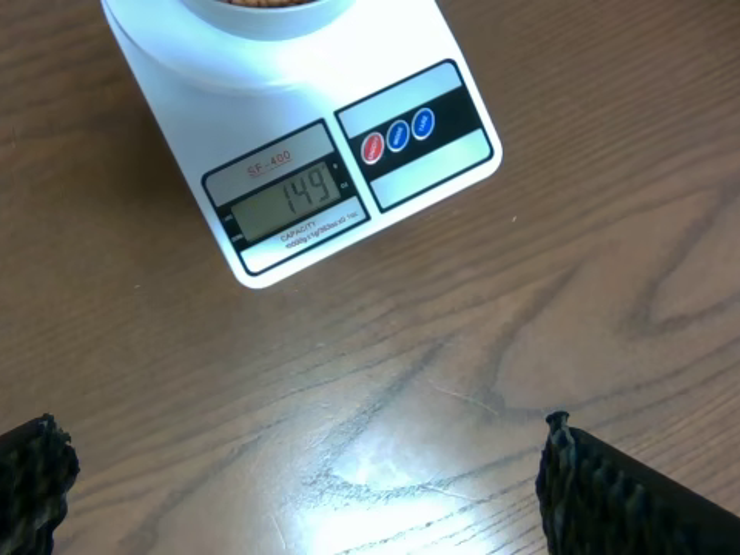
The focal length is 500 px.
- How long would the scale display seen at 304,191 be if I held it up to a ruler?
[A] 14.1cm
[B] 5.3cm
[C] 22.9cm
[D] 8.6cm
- B
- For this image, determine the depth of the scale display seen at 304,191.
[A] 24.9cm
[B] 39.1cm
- A
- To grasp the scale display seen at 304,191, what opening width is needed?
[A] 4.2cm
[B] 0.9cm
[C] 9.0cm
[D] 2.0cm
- D
